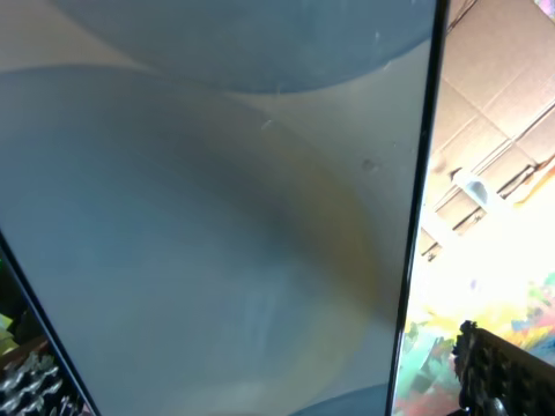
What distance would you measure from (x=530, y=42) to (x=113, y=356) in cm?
98.9

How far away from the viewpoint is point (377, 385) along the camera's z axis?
0.101 m

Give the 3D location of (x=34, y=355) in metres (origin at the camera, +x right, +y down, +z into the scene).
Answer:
(-0.049, 0.030, 0.076)

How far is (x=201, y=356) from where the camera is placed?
9.0 centimetres

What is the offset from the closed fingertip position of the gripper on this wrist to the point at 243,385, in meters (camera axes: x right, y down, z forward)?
(-0.009, 0.012, 0.001)

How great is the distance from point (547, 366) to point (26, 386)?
0.327 ft

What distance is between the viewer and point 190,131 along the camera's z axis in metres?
0.064

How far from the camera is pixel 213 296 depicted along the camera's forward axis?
0.268 ft

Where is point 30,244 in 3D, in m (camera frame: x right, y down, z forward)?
(-0.045, 0.007, 0.069)

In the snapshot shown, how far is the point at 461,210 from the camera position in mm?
1004

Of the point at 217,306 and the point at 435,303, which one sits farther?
the point at 435,303

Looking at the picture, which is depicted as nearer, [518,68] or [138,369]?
[138,369]

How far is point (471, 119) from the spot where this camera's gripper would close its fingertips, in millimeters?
948

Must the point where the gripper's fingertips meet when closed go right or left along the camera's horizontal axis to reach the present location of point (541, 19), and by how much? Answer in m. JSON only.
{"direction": "right", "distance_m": 0.546}

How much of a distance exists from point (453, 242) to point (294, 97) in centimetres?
111.1

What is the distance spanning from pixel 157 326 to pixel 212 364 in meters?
0.018

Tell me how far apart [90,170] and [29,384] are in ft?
0.150

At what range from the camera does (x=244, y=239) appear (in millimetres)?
76

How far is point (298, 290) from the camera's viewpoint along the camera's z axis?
8.3cm

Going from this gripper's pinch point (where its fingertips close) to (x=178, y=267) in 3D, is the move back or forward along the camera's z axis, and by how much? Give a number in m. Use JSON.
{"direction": "back", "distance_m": 0.018}

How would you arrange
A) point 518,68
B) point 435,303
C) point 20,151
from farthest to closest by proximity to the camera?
point 435,303 → point 518,68 → point 20,151

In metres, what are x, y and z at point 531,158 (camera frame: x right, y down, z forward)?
(0.624, -0.121, 0.911)

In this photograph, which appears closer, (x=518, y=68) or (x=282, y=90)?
(x=282, y=90)

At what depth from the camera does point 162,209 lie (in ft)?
0.230

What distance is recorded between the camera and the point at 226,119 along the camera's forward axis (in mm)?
64

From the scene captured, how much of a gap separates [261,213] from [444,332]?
1.321 m

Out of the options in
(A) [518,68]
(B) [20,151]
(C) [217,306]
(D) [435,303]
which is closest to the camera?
(B) [20,151]
